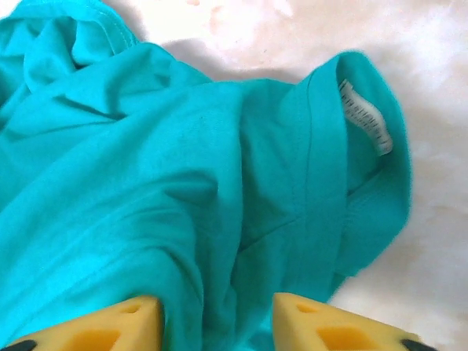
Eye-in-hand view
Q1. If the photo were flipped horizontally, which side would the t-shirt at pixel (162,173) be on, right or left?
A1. right

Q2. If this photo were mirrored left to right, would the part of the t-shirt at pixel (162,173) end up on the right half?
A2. yes

